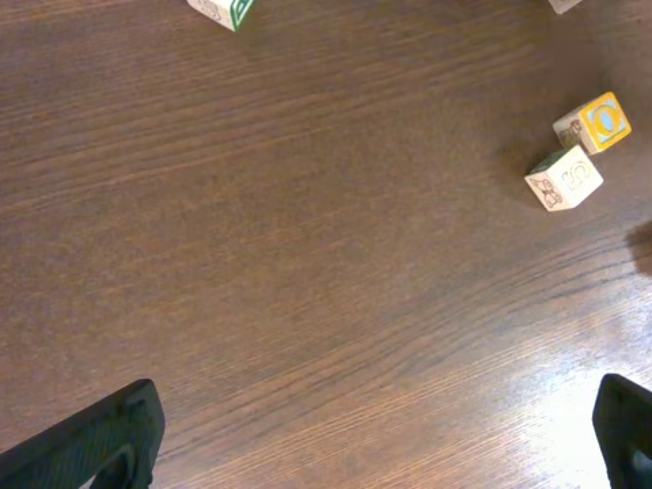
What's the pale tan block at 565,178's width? 1.5 in
